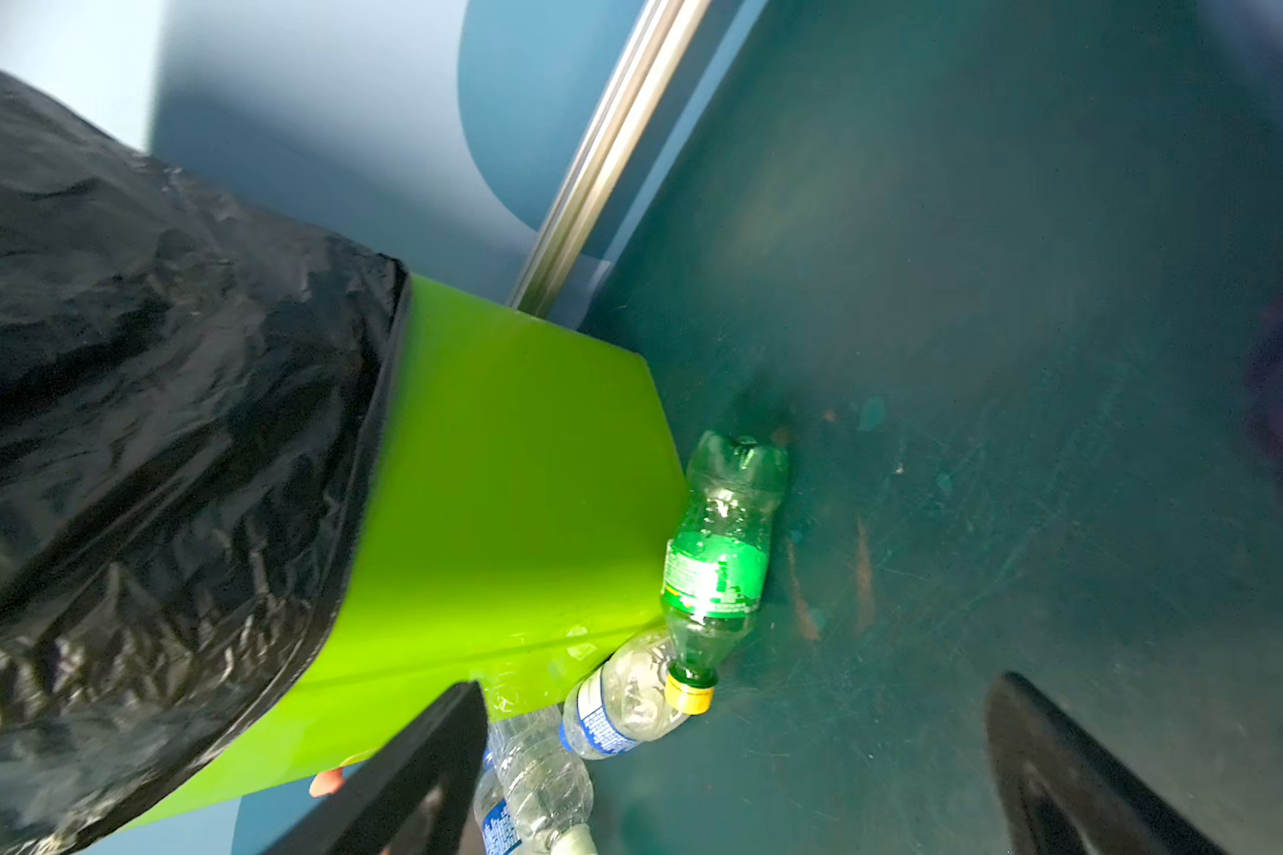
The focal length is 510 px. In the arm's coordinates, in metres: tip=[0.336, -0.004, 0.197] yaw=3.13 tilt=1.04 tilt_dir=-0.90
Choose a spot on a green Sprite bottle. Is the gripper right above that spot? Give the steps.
Green Sprite bottle: pixel (717, 557)
Where the gripper would land: (1031, 625)
Error right in the image ~ -0.140 m
Error up in the image ~ 0.028 m
Image right, in the arm's axes = (cos(yaw), sin(yaw)) = (cos(3.13), sin(3.13)) = (-1.000, 0.012)
Image up, in the arm's axes = (-sin(yaw), cos(yaw)) = (-0.012, -1.000)
Move = error right * image right + error up * image up = -0.140 * (-1.000, 0.012) + 0.028 * (-0.012, -1.000) = (0.140, -0.030) m
Goal = tip + move = (0.336, -0.004) + (0.140, -0.030) = (0.476, -0.034) m
Distance to move = sqrt(0.140**2 + (-0.030)**2) = 0.143 m
Lined up (within 0.02 m)? 0.143 >= 0.02, so no
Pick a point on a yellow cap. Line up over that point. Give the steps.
Yellow cap: pixel (687, 698)
Where the gripper would land: (1031, 625)
Error right in the image ~ -0.179 m
Error up in the image ~ -0.047 m
Image right, in the arm's axes = (cos(yaw), sin(yaw)) = (cos(3.13), sin(3.13)) = (-1.000, 0.012)
Image up, in the arm's axes = (-sin(yaw), cos(yaw)) = (-0.012, -1.000)
Move = error right * image right + error up * image up = -0.179 * (-1.000, 0.012) + (-0.047) * (-0.012, -1.000) = (0.180, 0.045) m
Goal = tip + move = (0.336, -0.004) + (0.180, 0.045) = (0.516, 0.041) m
Distance to move = sqrt(0.180**2 + 0.045**2) = 0.186 m
Lined up before the move (within 0.02 m)? 0.186 >= 0.02, so no
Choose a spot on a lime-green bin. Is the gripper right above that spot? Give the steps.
Lime-green bin: pixel (521, 516)
Where the gripper would land: (1031, 625)
Error right in the image ~ -0.207 m
Error up in the image ~ 0.050 m
Image right, in the arm's axes = (cos(yaw), sin(yaw)) = (cos(3.13), sin(3.13)) = (-1.000, 0.012)
Image up, in the arm's axes = (-sin(yaw), cos(yaw)) = (-0.012, -1.000)
Move = error right * image right + error up * image up = -0.207 * (-1.000, 0.012) + 0.050 * (-0.012, -1.000) = (0.206, -0.052) m
Goal = tip + move = (0.336, -0.004) + (0.206, -0.052) = (0.542, -0.056) m
Distance to move = sqrt(0.206**2 + (-0.052)**2) = 0.212 m
Lined up (within 0.02 m)? 0.212 >= 0.02, so no
